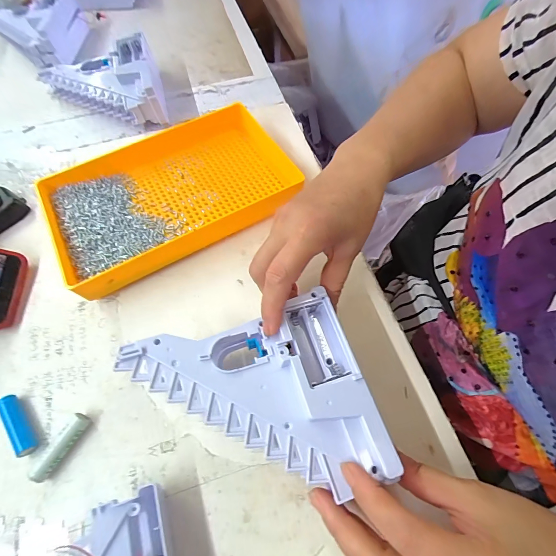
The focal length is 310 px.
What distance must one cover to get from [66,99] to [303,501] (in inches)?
22.04

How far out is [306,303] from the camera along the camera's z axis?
24.0cm

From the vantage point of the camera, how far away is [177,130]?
0.359m

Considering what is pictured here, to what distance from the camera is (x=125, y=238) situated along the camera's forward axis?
1.023 ft

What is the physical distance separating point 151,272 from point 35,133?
0.951 ft

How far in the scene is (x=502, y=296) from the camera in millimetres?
228

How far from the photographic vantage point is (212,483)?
23.4 centimetres

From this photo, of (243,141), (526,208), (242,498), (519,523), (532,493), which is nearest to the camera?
(519,523)

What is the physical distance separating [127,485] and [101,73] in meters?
0.477

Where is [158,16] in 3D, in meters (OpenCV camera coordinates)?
(-0.205, -0.450, 0.538)

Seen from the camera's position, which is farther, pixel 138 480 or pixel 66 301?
pixel 66 301

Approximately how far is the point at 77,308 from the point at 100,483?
0.153 metres

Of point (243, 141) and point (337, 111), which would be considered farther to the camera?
point (337, 111)

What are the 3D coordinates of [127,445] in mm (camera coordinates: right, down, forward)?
(-118, 132, 247)

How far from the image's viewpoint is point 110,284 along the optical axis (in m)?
0.288

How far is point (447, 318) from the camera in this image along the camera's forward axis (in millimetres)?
309

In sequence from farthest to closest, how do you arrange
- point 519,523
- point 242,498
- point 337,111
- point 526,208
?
point 337,111 > point 242,498 > point 526,208 > point 519,523

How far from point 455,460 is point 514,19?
338 millimetres

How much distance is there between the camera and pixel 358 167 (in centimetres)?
24.2

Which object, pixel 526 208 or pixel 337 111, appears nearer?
pixel 526 208

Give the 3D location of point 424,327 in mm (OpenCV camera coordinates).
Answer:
(154, 52, 330)

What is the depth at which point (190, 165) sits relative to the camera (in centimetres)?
36.6

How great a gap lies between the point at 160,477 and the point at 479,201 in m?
0.332
